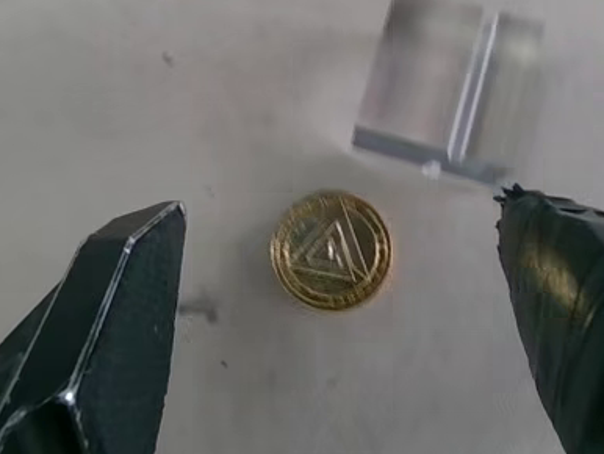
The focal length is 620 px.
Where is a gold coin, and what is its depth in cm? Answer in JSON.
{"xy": [332, 249], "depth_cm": 11.8}
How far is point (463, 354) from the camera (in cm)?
11.1
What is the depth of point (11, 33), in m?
0.13
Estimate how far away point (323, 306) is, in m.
0.12
